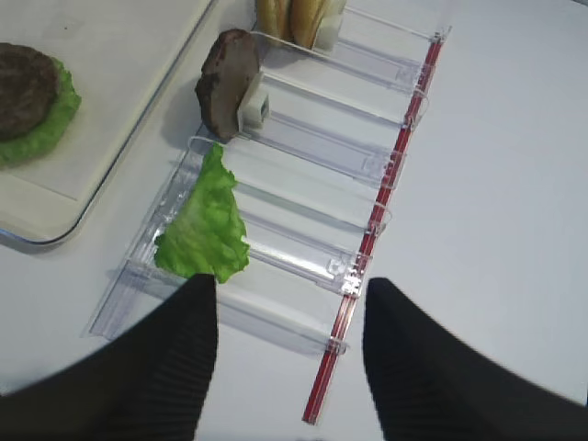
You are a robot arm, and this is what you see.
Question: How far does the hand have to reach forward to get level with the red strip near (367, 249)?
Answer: 0.244 metres

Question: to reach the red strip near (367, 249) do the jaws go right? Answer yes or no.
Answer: yes

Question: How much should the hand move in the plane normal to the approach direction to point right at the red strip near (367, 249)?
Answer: 0.064 metres to the right; 0.110 metres down

